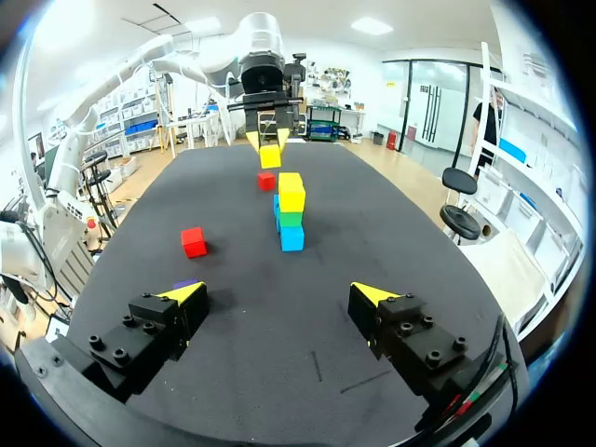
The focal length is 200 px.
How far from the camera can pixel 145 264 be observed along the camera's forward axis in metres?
0.237

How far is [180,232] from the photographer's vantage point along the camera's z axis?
0.998ft

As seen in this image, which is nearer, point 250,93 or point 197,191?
point 250,93

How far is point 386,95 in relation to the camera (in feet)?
12.075

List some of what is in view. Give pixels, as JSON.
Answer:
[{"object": "office chair", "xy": [458, 182]}]

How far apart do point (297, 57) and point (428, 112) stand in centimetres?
291.6

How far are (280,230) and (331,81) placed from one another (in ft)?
15.281

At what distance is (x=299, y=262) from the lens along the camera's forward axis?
26.5 centimetres

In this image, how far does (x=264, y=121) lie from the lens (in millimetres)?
3395

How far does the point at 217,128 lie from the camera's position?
10.985 feet

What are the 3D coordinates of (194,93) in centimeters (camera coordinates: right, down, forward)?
(-194.5, -263.6, 327.9)

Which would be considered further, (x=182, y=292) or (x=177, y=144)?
(x=177, y=144)

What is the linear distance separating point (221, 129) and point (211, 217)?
402.0cm

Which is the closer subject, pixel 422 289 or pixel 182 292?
pixel 182 292

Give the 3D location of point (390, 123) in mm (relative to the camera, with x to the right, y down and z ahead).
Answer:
(2571, -2279, 3916)

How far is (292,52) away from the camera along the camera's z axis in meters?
3.144

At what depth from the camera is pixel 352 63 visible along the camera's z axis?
3.349 metres

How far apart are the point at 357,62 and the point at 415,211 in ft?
15.915
